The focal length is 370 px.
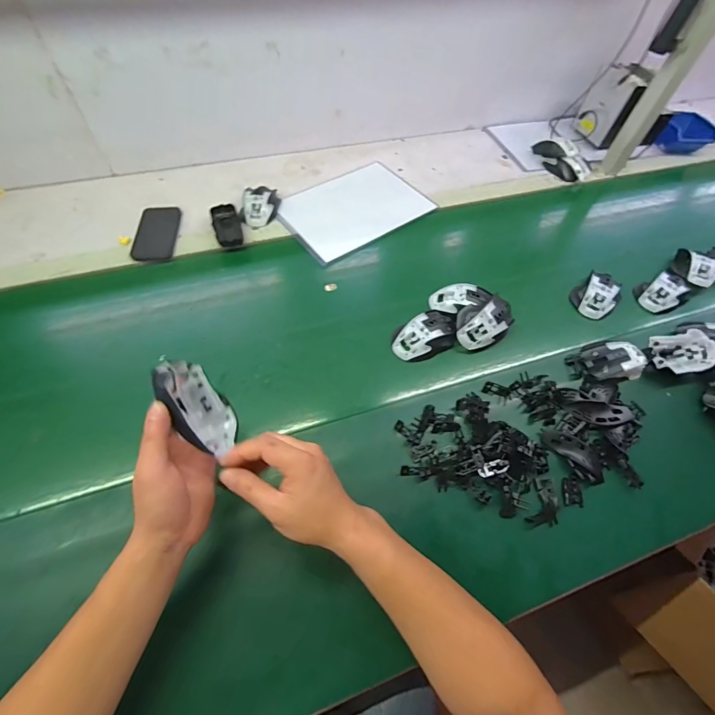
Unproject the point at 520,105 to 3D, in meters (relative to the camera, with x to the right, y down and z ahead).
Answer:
(0.427, -0.662, 0.972)

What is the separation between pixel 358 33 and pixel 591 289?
70.6 centimetres

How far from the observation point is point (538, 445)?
1.765 ft

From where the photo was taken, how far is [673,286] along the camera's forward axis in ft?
2.26

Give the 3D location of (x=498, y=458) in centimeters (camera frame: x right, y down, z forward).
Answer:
(19.5, 13.9, 51.2)

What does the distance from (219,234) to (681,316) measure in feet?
2.87

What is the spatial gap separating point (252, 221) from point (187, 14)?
0.33m

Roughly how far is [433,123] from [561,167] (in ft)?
1.12

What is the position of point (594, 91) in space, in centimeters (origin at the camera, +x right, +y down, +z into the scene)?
(58.9, -66.2, 92.1)

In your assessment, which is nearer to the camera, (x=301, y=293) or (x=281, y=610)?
(x=281, y=610)

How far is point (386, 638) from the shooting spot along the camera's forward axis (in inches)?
16.62

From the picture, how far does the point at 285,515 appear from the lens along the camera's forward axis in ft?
1.19

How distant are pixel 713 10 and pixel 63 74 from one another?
44.21 inches

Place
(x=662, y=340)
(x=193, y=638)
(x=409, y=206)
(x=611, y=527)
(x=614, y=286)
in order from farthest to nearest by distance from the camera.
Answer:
(x=409, y=206), (x=614, y=286), (x=662, y=340), (x=611, y=527), (x=193, y=638)

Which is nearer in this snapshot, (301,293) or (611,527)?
(611,527)

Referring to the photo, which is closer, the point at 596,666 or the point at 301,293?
the point at 301,293

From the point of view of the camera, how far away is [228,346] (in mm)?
669

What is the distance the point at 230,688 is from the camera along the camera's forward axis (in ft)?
1.26

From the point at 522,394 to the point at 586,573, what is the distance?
244 millimetres

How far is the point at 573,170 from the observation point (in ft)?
2.82

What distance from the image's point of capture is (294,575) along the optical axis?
0.44m

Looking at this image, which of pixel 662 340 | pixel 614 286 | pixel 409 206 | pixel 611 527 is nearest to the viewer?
pixel 611 527

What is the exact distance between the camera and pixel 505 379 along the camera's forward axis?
59.7 centimetres
